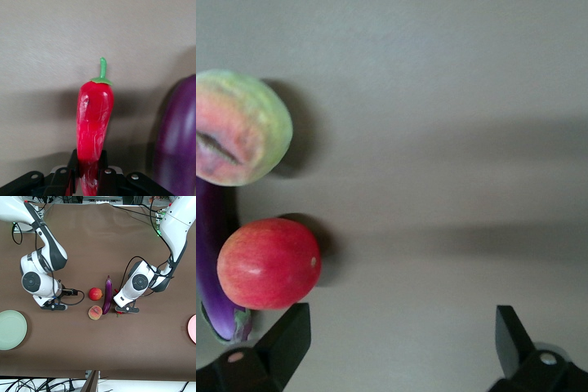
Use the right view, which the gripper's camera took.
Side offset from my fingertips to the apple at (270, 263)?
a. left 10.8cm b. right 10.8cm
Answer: a.
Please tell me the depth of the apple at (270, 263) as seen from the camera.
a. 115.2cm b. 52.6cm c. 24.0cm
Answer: c.
